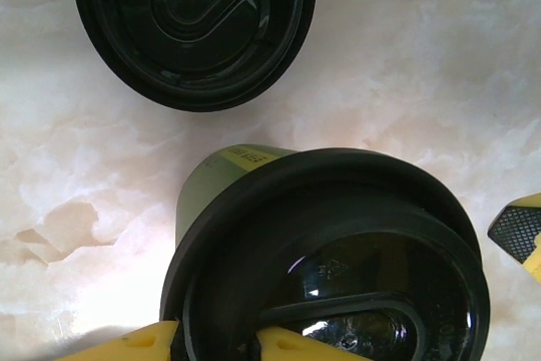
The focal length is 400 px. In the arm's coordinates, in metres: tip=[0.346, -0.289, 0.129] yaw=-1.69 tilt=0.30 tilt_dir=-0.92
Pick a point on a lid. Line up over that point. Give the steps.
Lid: at (351, 245)
Going straight down, the gripper lands at: (217, 341)
Gap right in the picture ≈ 0.029 m
Gap up in the picture ≈ 0.025 m
Picture right, in the arm's axes = (cos(yaw), sin(yaw)) = (cos(-1.69), sin(-1.69)) = (-0.119, -0.993)
Picture up, in the arm's axes = (-sin(yaw), cos(yaw)) = (0.993, -0.119)
Move = gap right · picture right + gap up · picture up = 0.029 · (-0.119, -0.993) + 0.025 · (0.993, -0.119) = (0.021, -0.032) m
Target = tip + move = (0.346, -0.289) + (0.021, -0.032) = (0.367, -0.321) m
Distance to move = √(0.021² + (-0.032)²) = 0.038 m
Lined up already (within 0.02 m)? 0.038 ≥ 0.02, so no
